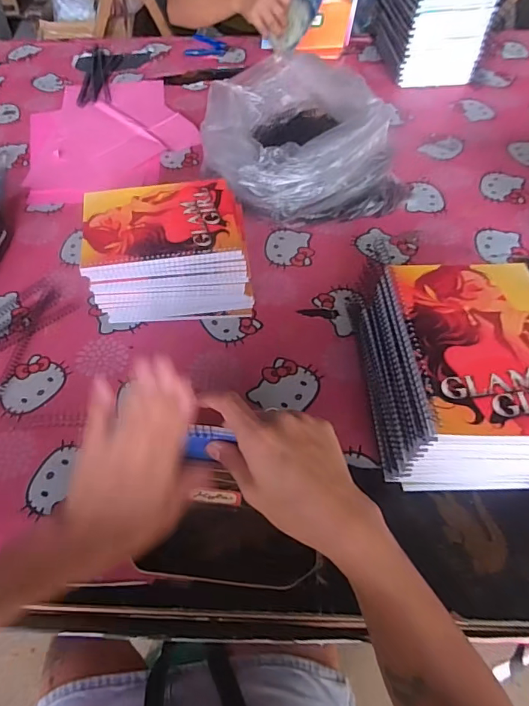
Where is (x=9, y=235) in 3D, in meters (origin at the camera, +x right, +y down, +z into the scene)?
(-0.422, -0.195, 0.699)

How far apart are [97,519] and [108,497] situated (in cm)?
1.9

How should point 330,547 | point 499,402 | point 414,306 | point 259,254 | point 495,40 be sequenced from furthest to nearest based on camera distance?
point 495,40, point 259,254, point 414,306, point 499,402, point 330,547

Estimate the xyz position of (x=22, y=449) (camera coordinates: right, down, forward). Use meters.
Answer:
(-0.283, 0.112, 0.503)

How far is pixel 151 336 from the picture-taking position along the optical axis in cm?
60.8

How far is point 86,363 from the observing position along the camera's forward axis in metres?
0.574

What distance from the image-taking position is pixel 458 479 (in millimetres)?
521

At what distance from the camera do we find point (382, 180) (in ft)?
2.528

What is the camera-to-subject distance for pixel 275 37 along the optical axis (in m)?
0.948

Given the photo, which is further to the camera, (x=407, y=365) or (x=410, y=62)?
(x=410, y=62)

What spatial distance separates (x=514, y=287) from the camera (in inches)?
20.51

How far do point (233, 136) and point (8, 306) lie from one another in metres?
0.411

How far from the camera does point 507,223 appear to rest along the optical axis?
2.574 feet

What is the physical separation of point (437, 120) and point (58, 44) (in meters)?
0.907

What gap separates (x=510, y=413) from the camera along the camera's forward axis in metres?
0.438

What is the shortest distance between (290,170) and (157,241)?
0.227m

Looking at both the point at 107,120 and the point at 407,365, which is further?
the point at 107,120

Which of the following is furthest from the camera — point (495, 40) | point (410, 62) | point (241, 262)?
point (495, 40)

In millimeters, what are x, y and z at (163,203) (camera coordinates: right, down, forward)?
(-139, -203, 602)

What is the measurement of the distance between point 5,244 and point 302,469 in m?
0.614

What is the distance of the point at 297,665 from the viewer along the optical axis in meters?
0.573

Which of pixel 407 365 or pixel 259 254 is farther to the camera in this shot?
pixel 259 254

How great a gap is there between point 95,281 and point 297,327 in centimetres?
27.5
